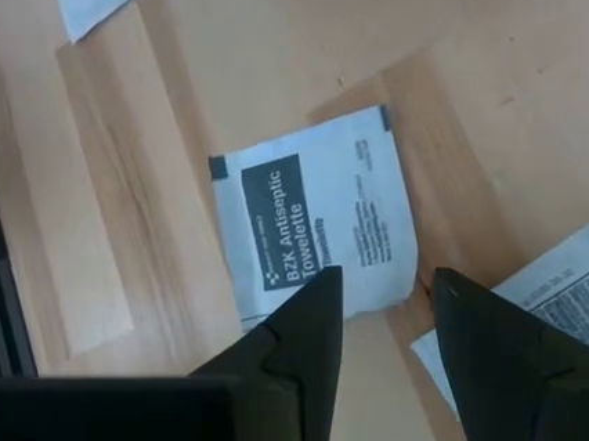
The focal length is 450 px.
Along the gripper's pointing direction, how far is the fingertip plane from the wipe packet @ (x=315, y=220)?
0.8 in.

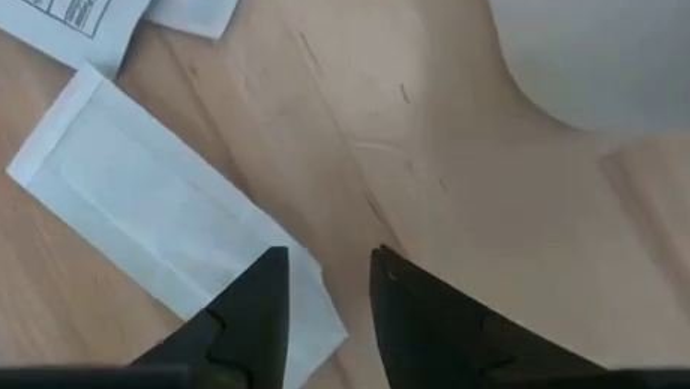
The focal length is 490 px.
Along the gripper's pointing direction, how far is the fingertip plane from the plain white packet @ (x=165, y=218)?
0.4 in.

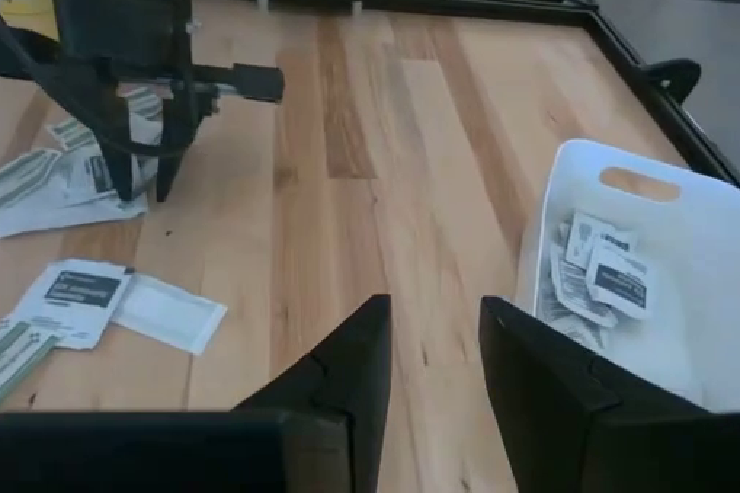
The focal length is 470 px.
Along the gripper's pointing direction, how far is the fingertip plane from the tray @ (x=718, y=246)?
8.2 in.

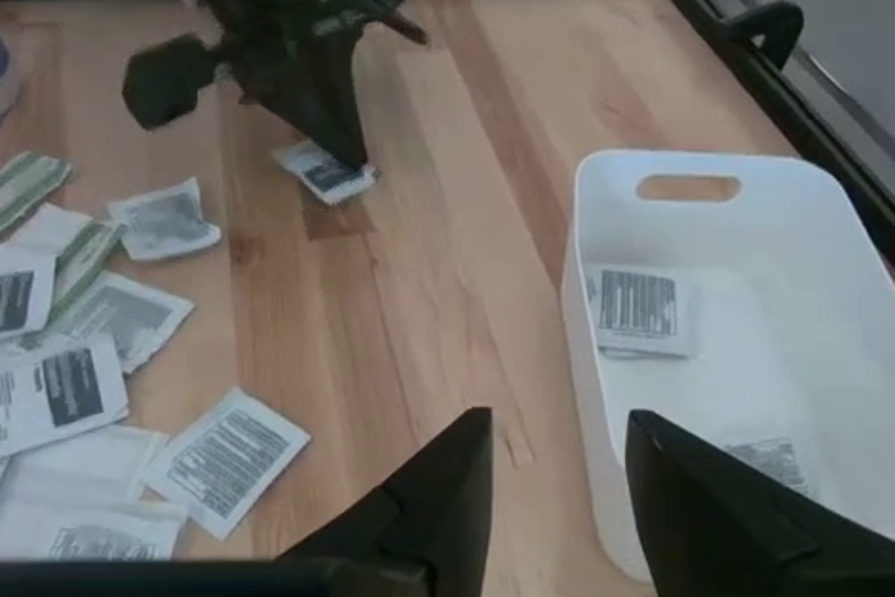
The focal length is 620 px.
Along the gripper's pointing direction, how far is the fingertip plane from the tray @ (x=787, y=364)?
8.4 in.

